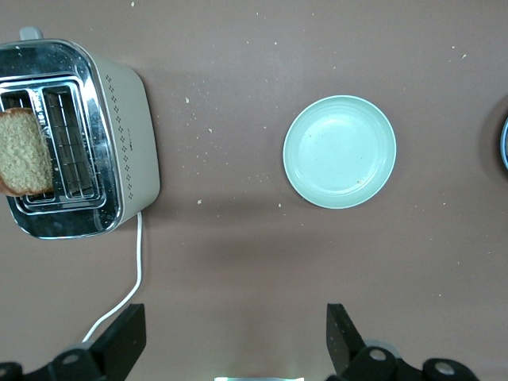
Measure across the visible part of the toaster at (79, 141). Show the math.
Real size ≈ 24.0 cm
Edges: (72, 42), (87, 236)
Size in the image = √((87 - 72)² + (236 - 42)²) = 195 px
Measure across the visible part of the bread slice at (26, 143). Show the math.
Real size ≈ 10.8 cm
Edges: (26, 108), (26, 194)
Size in the image = 194 - 108 = 86 px
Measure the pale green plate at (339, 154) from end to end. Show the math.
Real size ≈ 20.0 cm
Edges: (339, 95), (339, 208)
Size in the image = 208 - 95 = 113 px
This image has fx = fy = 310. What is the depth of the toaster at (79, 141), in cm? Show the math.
Depth = focal length × real size / size in the image = 310 × 24.0 / 195 = 38.2 cm
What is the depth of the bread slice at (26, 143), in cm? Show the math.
Depth = focal length × real size / size in the image = 310 × 10.8 / 86 = 38.9 cm
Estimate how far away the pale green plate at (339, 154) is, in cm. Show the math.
Depth = focal length × real size / size in the image = 310 × 20.0 / 113 = 54.9 cm
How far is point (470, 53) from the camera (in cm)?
52.3
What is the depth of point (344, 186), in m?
0.569
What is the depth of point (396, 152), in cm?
56.1
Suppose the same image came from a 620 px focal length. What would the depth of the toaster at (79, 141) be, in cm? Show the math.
Depth = focal length × real size / size in the image = 620 × 24.0 / 195 = 76.3 cm
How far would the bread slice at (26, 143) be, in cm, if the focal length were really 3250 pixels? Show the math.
Depth = focal length × real size / size in the image = 3250 × 10.8 / 86 = 408.1 cm
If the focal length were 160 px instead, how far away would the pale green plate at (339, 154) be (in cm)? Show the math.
Depth = focal length × real size / size in the image = 160 × 20.0 / 113 = 28.3 cm
